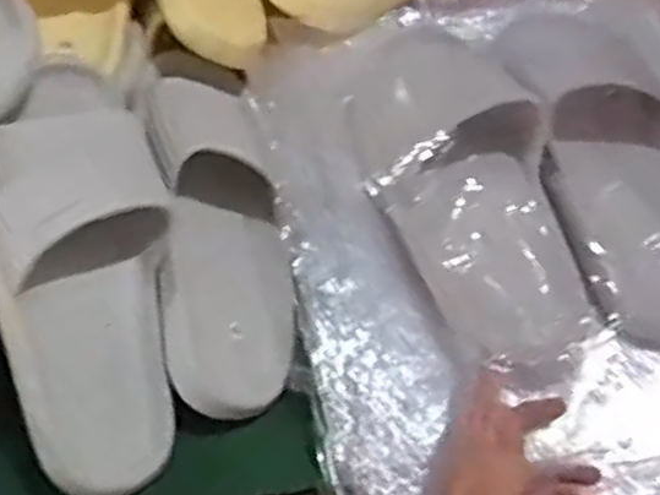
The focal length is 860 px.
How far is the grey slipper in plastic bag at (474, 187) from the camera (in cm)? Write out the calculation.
Opposite edges: (385, 40), (573, 370)
Actual span ≈ 25.5 cm
Apparent span = sqrt((573 - 385)^2 + (370 - 40)^2) = 380 px
Distance = focal length * actual span / apparent span = 860 * 25.5 / 380 = 57.7 cm
